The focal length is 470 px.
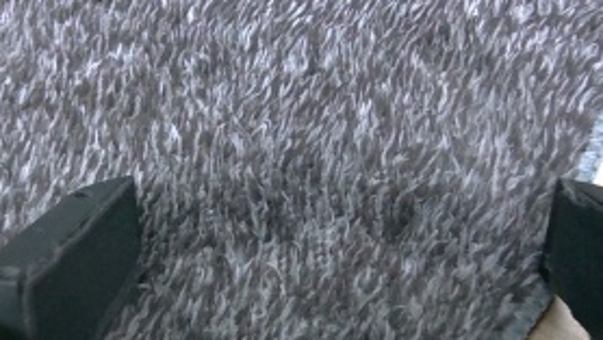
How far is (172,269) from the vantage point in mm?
91

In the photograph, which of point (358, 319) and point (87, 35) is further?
point (87, 35)

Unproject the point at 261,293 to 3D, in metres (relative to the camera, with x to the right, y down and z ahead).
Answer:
(-0.008, 0.023, 0.088)

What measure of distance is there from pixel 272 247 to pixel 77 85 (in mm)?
57

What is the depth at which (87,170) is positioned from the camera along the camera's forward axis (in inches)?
3.85

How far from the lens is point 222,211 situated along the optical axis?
94 mm

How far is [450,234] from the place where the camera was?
0.092 m

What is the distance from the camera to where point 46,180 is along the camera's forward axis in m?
0.097

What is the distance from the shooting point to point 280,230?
0.093 meters

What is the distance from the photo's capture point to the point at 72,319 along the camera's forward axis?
0.219 feet

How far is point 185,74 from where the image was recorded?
0.104 metres

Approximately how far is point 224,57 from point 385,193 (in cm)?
4.7

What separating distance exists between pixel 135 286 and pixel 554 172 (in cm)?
8.6

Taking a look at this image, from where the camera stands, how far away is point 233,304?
88 mm

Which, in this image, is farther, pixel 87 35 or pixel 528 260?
pixel 87 35

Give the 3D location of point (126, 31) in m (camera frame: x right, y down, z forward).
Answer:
(-0.041, -0.033, 0.111)

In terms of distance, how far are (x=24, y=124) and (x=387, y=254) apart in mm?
81

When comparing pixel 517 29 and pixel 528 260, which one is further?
pixel 517 29

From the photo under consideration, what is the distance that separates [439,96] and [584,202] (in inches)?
1.44

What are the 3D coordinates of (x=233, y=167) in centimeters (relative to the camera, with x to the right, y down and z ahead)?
(-1.4, 0.0, 9.6)

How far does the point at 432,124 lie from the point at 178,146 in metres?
0.054
